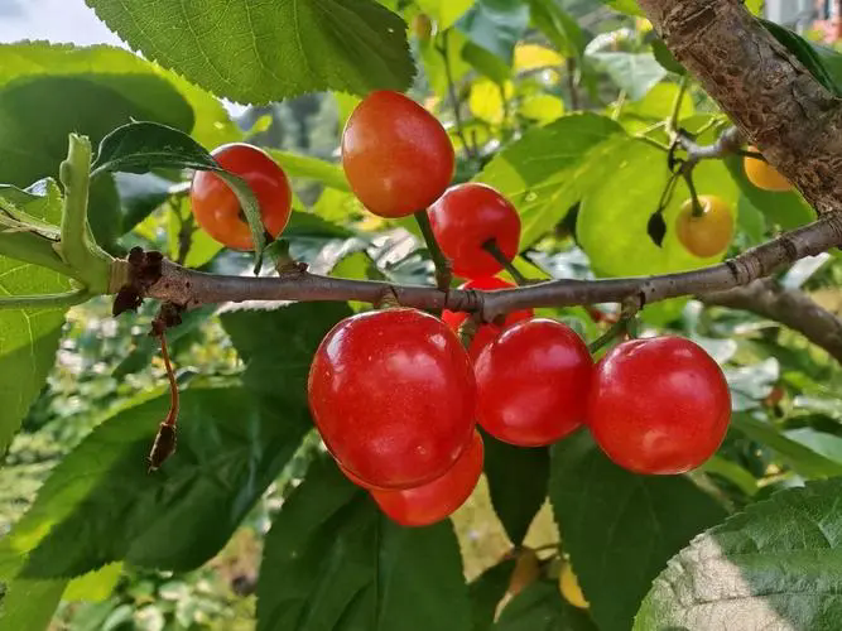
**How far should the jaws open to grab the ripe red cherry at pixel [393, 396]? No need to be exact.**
2cm

